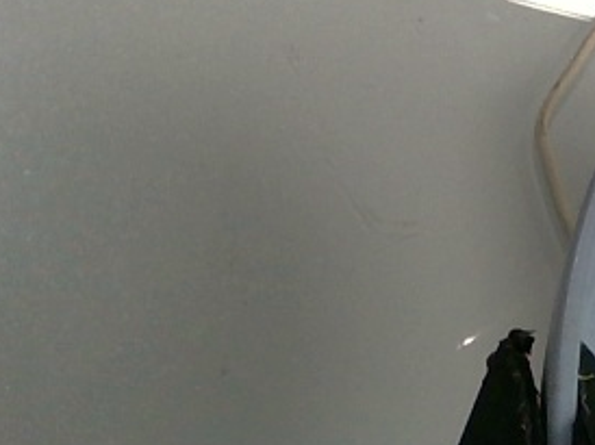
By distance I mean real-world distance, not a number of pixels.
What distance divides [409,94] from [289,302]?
143 mm

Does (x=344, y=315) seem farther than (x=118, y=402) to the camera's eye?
Yes

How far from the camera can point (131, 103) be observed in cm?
41.6

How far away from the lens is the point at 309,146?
435mm

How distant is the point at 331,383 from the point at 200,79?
160 mm

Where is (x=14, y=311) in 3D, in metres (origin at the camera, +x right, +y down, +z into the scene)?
(-0.107, 0.033, 0.358)

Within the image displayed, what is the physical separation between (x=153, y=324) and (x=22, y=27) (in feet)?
0.504

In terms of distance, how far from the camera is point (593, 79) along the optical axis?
1.701 feet

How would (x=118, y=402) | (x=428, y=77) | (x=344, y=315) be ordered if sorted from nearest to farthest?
(x=118, y=402), (x=344, y=315), (x=428, y=77)

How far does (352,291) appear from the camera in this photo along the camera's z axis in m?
0.407

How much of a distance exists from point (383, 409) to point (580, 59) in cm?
26.1

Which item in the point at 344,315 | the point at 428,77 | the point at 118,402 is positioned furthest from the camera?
the point at 428,77

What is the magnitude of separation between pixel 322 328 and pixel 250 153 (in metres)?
0.092

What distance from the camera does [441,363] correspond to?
40.6cm

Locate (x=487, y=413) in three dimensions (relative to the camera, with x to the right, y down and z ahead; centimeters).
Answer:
(1.8, 1.8, 8.2)

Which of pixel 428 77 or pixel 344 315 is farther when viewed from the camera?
pixel 428 77

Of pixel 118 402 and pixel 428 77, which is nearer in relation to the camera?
pixel 118 402

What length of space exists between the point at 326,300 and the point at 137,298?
0.272 ft

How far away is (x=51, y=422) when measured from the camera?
1.132 ft

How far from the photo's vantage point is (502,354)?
9.0 centimetres

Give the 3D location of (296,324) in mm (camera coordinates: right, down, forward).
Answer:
(1, 44, 392)

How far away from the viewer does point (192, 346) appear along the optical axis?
0.373 metres

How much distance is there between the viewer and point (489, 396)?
8.4cm
